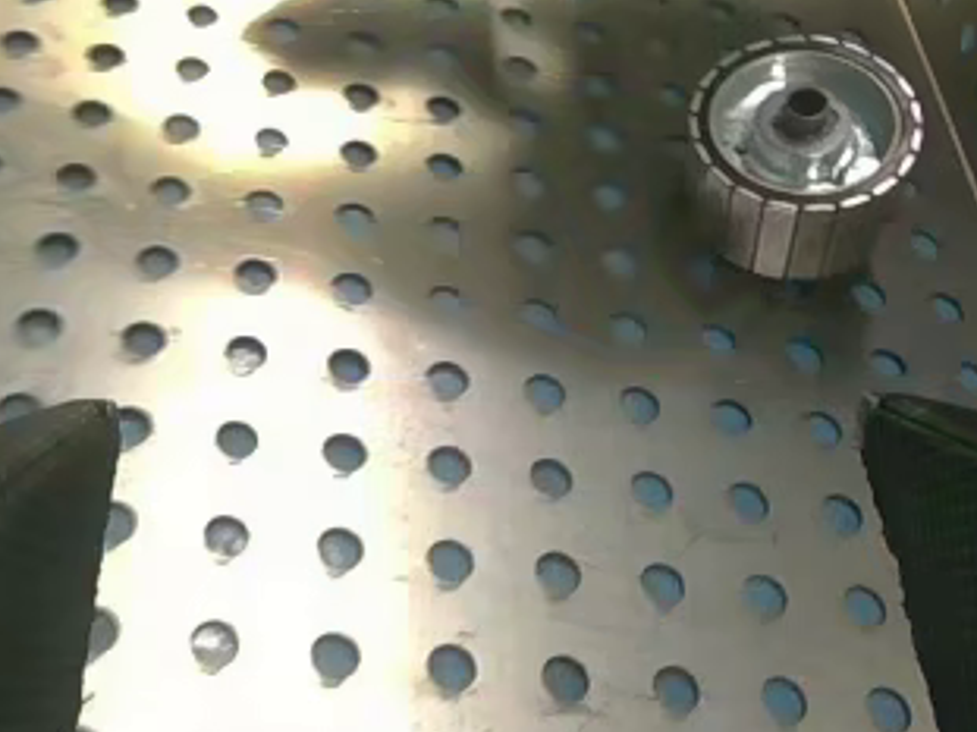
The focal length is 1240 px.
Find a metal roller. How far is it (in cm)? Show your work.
Location: (808, 127)
Endpoints: (805, 36), (805, 278)
Span in the image = 278 - 36 = 242 px
True span ≈ 4.0 cm
Distance = focal length × true span / span in the image = 1240 × 4.0 / 242 = 20.5 cm
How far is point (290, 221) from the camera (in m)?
0.20
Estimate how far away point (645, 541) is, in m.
0.17
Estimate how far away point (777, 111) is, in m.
0.20
